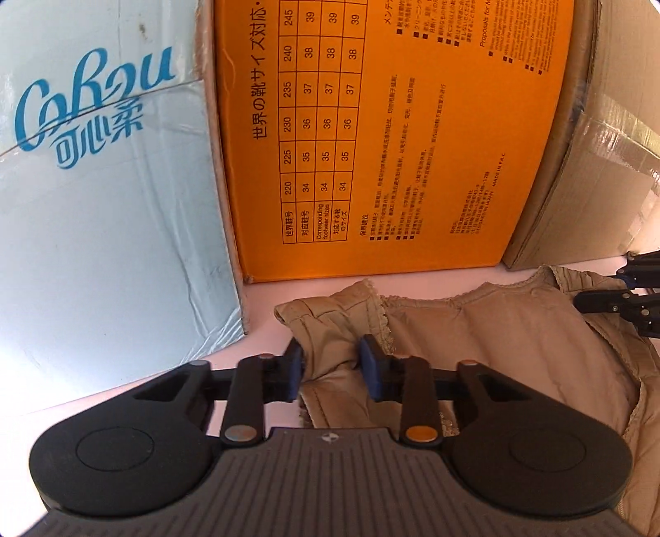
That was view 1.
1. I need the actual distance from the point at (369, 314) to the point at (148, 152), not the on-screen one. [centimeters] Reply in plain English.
From the point at (369, 314) to the point at (148, 152) it is 12.9 cm.
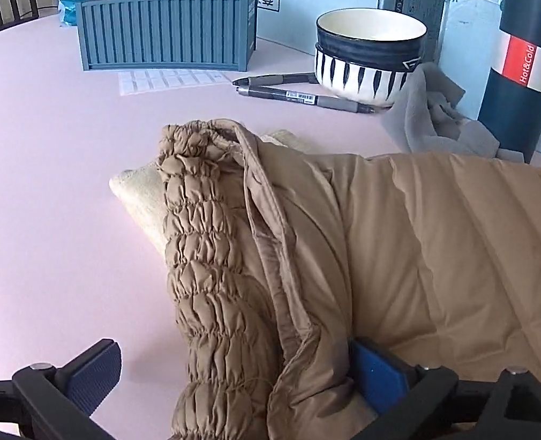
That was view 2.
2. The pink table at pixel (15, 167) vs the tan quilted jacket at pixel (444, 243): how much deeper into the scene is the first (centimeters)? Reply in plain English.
The pink table at pixel (15, 167) sits deeper in the scene than the tan quilted jacket at pixel (444, 243), by 11.1 cm.
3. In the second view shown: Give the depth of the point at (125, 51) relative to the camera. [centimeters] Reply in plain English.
Measured from the camera, the point at (125, 51) is 43.8 cm away.
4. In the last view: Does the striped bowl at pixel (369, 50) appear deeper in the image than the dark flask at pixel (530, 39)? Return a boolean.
true
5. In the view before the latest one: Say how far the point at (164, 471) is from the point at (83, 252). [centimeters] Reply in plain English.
Measured in 3D, the distance from the point at (164, 471) to the point at (83, 252) is 11.7 cm.
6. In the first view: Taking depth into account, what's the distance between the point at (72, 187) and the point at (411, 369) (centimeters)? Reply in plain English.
As the crow flies, the point at (72, 187) to the point at (411, 369) is 15.0 cm.
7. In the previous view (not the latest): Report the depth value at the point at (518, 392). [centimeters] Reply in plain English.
The range from the camera to the point at (518, 392) is 6.9 cm.
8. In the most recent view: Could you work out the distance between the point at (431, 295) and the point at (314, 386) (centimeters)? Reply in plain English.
A straight line from the point at (431, 295) to the point at (314, 386) would be 6.2 cm long.
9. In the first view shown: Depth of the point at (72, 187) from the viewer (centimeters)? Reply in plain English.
The range from the camera to the point at (72, 187) is 9.2 cm.
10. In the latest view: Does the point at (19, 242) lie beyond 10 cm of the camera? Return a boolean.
true
